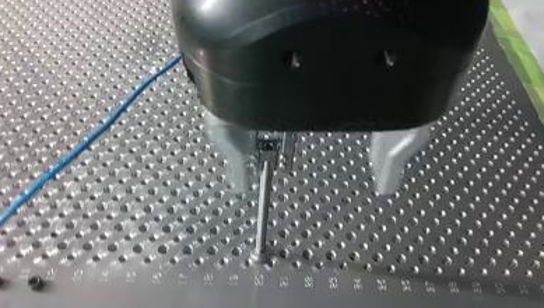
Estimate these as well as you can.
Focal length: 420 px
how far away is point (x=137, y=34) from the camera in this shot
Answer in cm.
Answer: roughly 57.7 centimeters
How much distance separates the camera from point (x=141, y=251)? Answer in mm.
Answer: roughly 351 millimeters
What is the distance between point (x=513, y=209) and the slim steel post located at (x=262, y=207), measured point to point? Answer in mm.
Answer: roughly 262 millimeters
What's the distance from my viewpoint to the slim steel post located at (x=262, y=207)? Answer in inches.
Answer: roughly 12.1 inches
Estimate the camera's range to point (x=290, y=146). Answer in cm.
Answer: roughly 26.8 centimeters
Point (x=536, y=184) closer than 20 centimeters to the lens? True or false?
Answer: false
